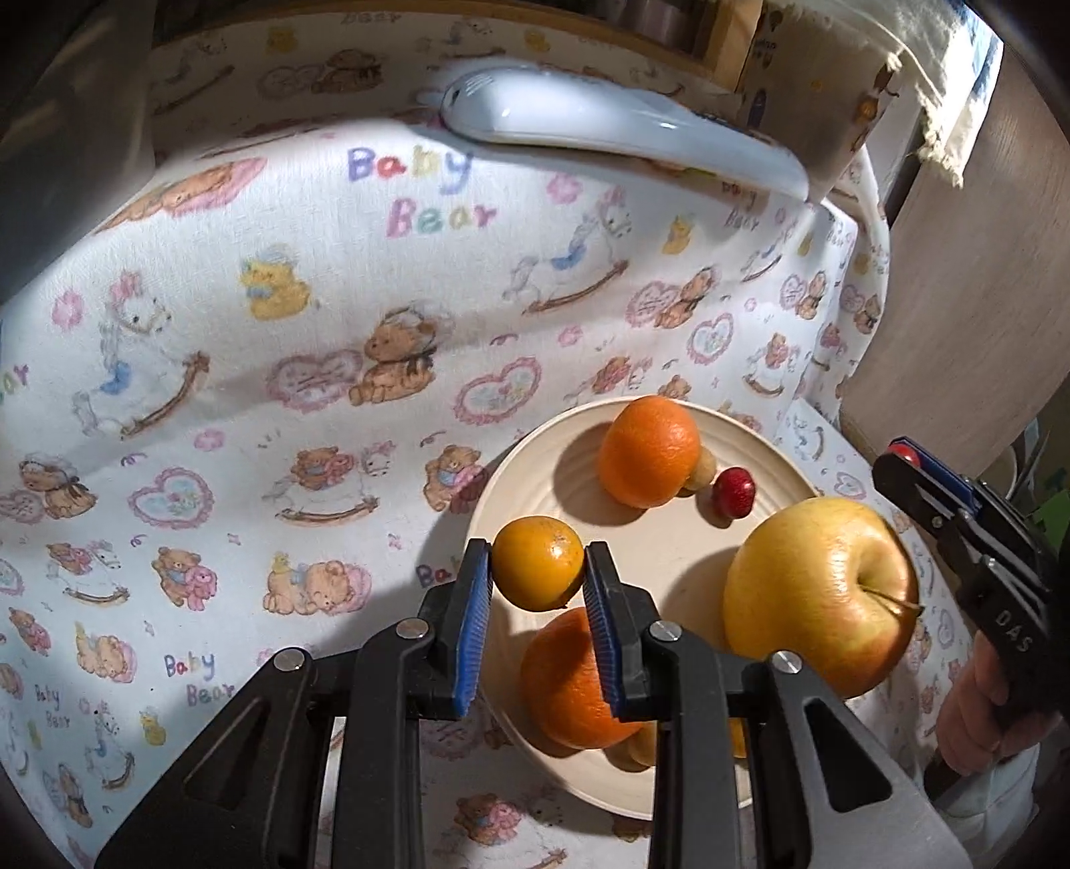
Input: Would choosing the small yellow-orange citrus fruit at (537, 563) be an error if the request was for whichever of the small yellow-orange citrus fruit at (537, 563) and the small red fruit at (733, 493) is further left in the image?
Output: no
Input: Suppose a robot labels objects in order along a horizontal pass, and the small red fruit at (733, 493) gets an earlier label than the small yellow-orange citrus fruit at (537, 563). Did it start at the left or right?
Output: right
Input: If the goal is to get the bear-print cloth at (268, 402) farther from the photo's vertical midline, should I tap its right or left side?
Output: right
